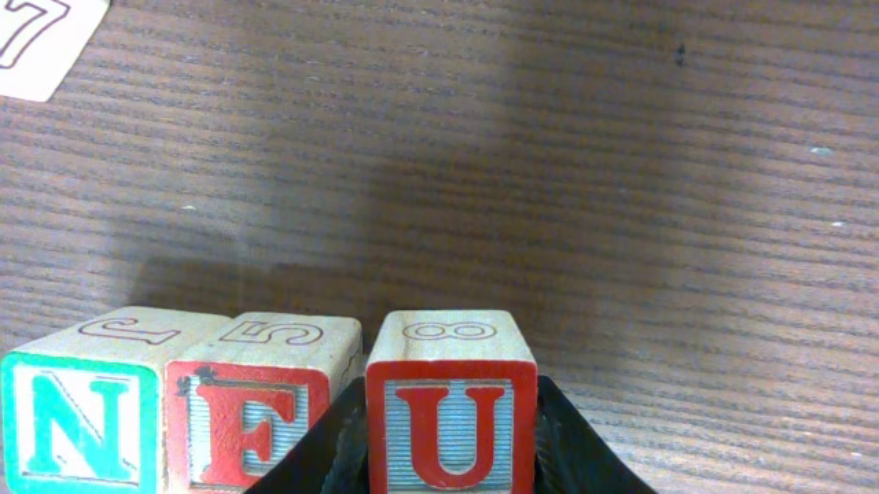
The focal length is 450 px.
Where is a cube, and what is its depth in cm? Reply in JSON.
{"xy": [449, 368], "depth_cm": 7.5}
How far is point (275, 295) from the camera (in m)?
0.108
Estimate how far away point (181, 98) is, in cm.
10.2
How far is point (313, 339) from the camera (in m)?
0.095
